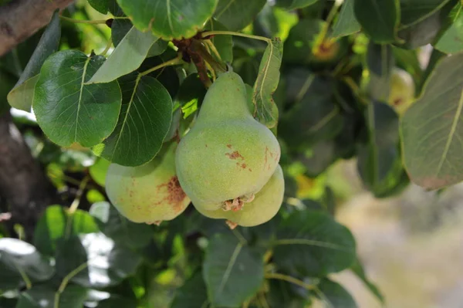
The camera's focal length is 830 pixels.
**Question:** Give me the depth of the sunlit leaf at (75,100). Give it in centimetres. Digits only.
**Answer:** 48.5

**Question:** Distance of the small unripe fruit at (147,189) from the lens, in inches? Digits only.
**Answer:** 20.7

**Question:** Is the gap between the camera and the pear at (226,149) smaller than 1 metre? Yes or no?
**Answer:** yes

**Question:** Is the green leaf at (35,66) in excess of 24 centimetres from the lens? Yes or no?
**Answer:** yes

